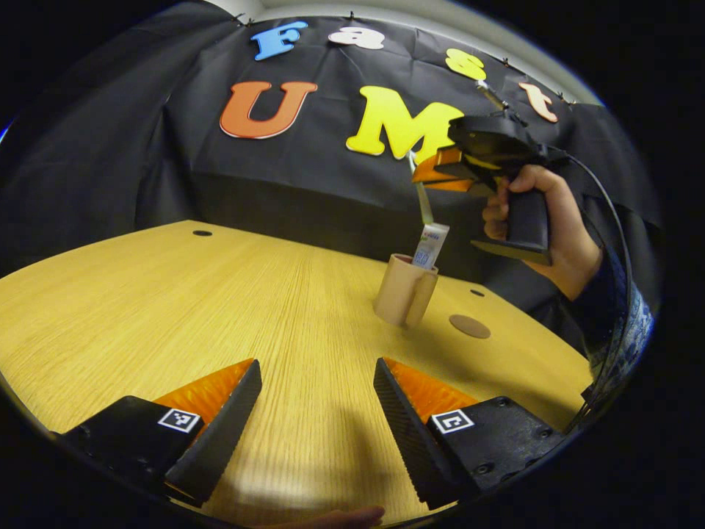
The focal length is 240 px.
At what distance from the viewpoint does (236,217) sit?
64.1cm

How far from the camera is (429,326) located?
13.56 inches

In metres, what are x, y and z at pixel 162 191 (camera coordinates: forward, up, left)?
(0.565, 0.294, 0.628)

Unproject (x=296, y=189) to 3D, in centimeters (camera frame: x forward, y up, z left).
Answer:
(62.3, 24.5, 15.4)

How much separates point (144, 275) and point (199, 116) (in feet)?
2.27

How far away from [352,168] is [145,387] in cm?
68.1

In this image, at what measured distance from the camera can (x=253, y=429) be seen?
0.336 feet

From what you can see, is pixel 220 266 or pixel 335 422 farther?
pixel 220 266

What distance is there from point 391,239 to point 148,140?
0.91 meters

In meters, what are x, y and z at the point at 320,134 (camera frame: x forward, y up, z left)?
(0.587, 0.435, 0.080)

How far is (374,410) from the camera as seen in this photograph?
15.1cm

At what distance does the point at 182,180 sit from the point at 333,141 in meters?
0.51

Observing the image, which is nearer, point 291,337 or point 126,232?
point 291,337

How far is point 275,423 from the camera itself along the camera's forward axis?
0.11 m

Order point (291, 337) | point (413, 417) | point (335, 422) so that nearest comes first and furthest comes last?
point (413, 417)
point (335, 422)
point (291, 337)

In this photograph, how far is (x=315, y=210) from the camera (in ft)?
2.13

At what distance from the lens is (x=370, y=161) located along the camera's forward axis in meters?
0.61

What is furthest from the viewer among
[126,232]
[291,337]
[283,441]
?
[126,232]

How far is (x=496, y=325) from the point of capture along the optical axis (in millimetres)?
427

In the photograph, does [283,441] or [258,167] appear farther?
[258,167]

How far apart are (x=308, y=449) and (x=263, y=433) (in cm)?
3.1

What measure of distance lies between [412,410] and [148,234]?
0.61 m

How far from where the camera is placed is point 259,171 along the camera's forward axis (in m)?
0.60
